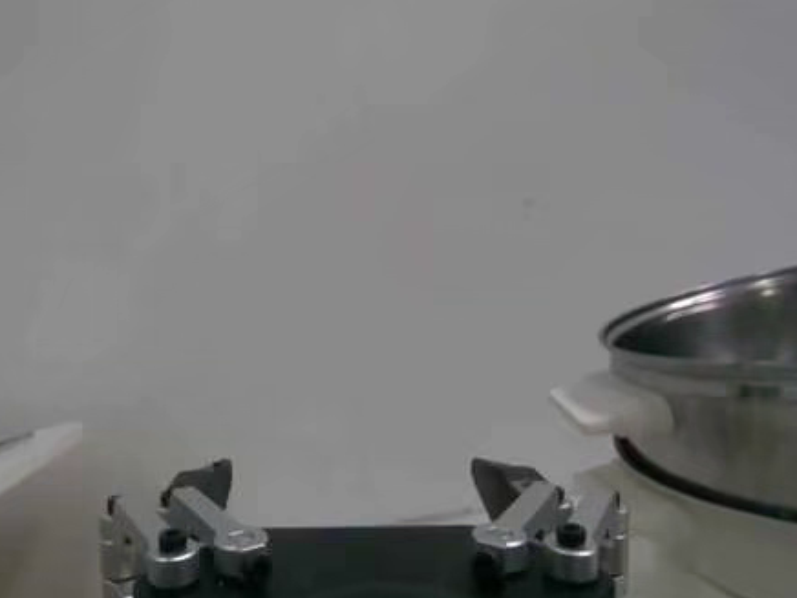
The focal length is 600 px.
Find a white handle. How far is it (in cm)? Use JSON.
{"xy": [605, 406], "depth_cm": 32.2}
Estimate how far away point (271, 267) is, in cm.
65.9
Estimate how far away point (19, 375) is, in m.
0.706
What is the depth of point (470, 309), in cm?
64.4
